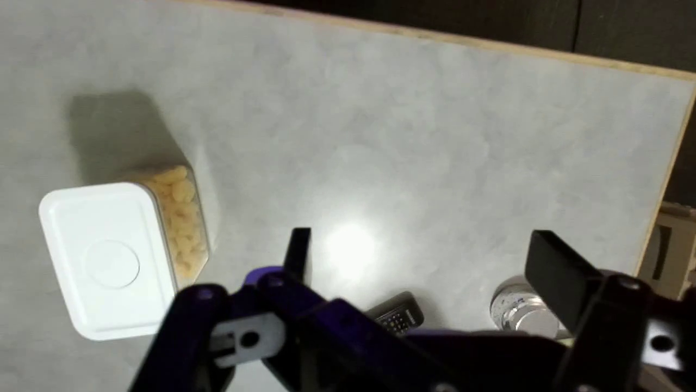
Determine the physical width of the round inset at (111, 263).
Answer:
I'd estimate 5.1 centimetres.
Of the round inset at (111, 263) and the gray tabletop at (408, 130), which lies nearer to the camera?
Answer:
That's the round inset.
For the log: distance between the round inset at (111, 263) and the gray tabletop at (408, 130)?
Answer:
Approximately 37.6 centimetres.
